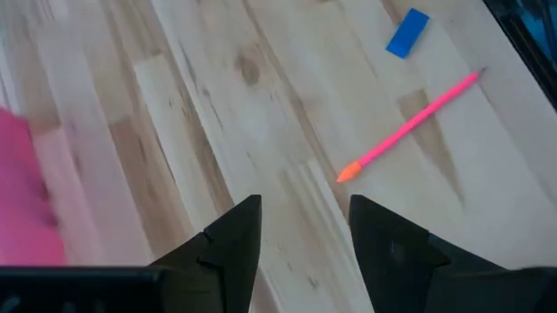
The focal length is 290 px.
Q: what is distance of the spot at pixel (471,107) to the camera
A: Roughly 11.0 inches
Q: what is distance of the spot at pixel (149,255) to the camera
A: Roughly 10.8 inches
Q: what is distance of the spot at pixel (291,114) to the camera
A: Roughly 11.4 inches
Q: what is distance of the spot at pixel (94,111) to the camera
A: Roughly 11.9 inches
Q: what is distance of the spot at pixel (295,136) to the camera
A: Roughly 11.2 inches
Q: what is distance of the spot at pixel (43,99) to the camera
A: Roughly 12.1 inches
